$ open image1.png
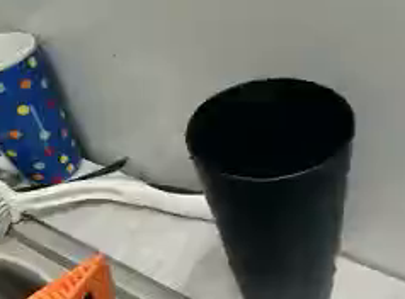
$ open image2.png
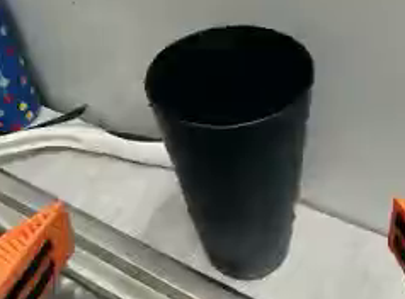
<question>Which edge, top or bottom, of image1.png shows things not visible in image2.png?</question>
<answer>top</answer>
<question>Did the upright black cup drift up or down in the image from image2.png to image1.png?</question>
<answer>down</answer>
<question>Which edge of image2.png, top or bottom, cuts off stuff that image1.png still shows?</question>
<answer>top</answer>
